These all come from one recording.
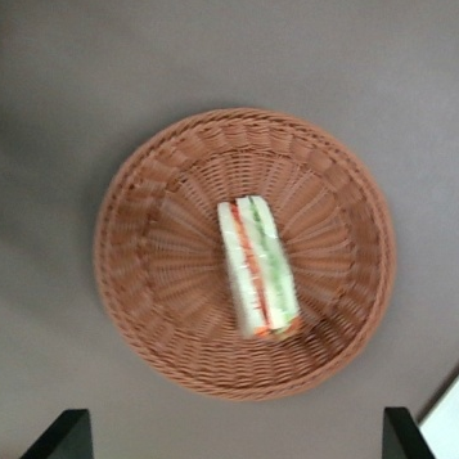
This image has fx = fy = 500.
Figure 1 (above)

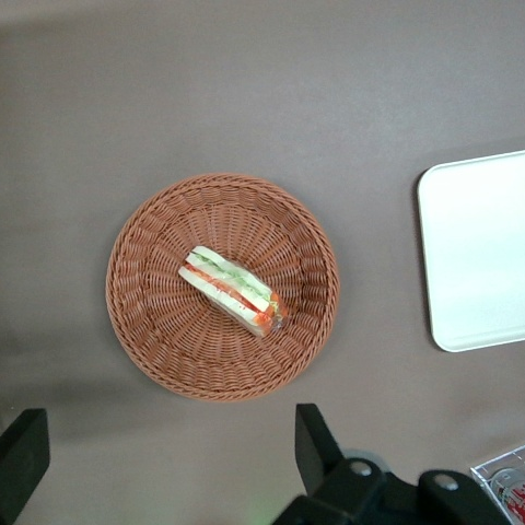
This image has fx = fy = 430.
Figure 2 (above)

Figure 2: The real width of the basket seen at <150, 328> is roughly 29.7 centimeters.
